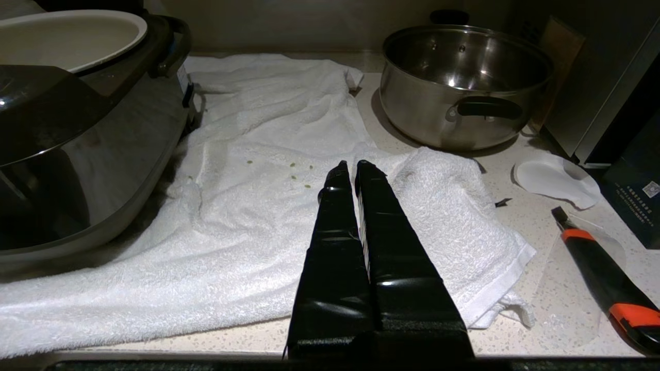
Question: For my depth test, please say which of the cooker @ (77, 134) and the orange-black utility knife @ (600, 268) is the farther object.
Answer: The orange-black utility knife.

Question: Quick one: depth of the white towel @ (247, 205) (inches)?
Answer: 15.8 inches.

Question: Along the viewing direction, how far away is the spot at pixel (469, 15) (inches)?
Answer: 26.0 inches.

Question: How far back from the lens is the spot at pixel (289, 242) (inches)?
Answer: 14.4 inches.

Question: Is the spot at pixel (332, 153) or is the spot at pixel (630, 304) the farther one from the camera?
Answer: The spot at pixel (332, 153).

